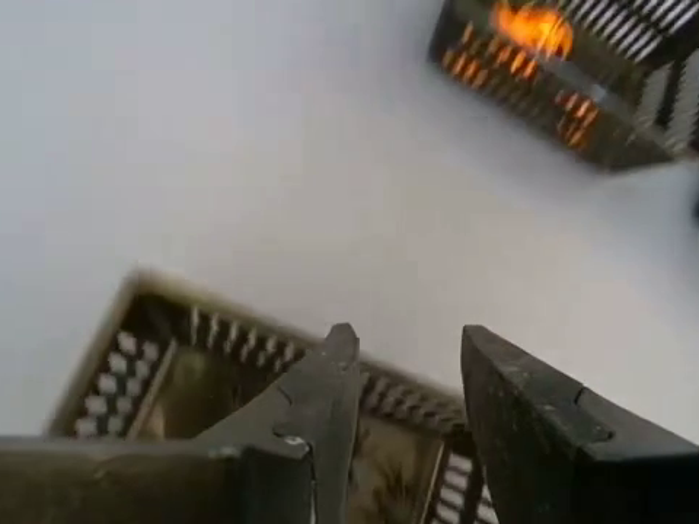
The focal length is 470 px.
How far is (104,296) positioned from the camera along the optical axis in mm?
189

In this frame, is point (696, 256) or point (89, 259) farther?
point (696, 256)

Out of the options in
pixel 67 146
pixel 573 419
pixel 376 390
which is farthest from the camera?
pixel 67 146

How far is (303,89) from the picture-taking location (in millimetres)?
236

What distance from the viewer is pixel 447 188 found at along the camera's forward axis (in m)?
0.247

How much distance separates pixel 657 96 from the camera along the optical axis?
27.7 centimetres

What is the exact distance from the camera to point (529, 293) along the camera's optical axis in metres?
0.247

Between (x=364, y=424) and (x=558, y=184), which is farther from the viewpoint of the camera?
(x=558, y=184)

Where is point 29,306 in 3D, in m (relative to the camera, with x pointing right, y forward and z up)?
(-0.123, 0.181, -0.017)

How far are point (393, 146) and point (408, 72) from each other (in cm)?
4.7

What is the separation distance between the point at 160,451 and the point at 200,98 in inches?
8.36

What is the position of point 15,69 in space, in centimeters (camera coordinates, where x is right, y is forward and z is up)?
(-14.1, 19.9, 8.2)

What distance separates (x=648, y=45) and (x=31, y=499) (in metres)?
0.359

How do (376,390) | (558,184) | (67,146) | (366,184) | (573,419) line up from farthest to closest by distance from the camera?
1. (558,184)
2. (366,184)
3. (67,146)
4. (376,390)
5. (573,419)

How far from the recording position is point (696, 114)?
0.803 ft

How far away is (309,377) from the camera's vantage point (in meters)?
0.077

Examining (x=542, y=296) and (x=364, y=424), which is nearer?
(x=364, y=424)

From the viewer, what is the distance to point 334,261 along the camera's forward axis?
22.0 cm

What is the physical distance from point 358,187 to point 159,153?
9.2cm

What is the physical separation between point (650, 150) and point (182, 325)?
0.768 feet

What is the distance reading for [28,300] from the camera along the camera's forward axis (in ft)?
0.595

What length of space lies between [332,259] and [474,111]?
0.121 meters

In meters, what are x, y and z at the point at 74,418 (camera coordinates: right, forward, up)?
(-0.078, 0.134, -0.045)
